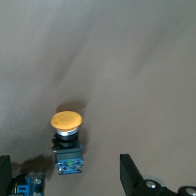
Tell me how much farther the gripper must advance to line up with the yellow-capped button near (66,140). Projected onto the approach axis, the distance from the fingertips to the yellow-capped button near (66,140) comes to 0.069 meters.
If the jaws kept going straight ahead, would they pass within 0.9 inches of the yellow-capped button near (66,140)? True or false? True
